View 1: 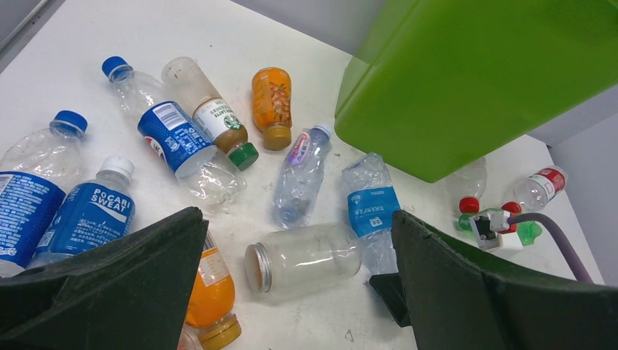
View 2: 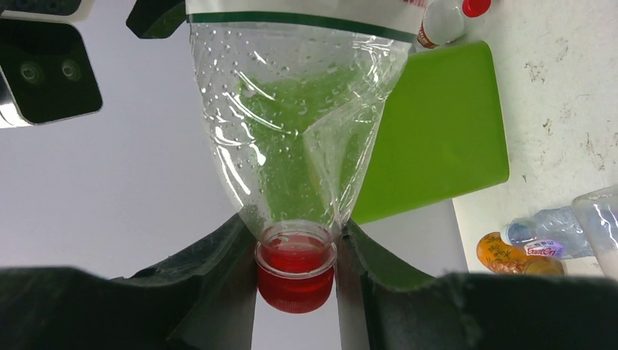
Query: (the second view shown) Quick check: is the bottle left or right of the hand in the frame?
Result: right
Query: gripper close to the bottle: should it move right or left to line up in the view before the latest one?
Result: left
